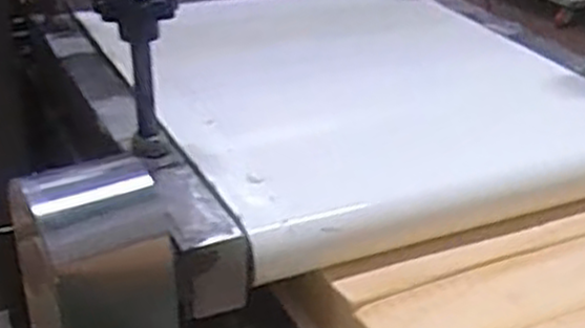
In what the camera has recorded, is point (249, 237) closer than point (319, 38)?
Yes

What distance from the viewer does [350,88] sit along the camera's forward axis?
1121 mm

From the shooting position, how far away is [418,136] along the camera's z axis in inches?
49.10

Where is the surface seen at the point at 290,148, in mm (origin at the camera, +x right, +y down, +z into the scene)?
(-2, -22, 1213)

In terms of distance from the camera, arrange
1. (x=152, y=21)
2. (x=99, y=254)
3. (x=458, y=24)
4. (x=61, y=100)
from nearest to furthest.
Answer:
(x=99, y=254) < (x=152, y=21) < (x=61, y=100) < (x=458, y=24)

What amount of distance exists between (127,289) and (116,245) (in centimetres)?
11.4

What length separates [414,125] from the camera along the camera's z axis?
122.6 cm

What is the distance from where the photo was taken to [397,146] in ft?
4.12

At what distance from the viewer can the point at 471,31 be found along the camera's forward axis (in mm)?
1062

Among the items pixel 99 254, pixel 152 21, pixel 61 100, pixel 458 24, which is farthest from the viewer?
pixel 458 24

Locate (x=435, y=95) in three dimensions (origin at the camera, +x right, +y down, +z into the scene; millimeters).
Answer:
(200, -94, 1175)

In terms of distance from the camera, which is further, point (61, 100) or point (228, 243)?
point (61, 100)

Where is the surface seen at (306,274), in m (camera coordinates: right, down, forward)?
(0.010, 0.082, 0.622)

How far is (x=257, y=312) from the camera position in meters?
0.62

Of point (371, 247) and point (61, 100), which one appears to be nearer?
point (371, 247)

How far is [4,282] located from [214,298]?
0.58m

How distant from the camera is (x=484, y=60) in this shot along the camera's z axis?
1.11m

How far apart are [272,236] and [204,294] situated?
0.07m

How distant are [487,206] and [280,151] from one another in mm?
565

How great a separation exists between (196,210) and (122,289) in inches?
3.92

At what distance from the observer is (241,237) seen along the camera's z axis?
57.7 centimetres

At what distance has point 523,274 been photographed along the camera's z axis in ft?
2.08
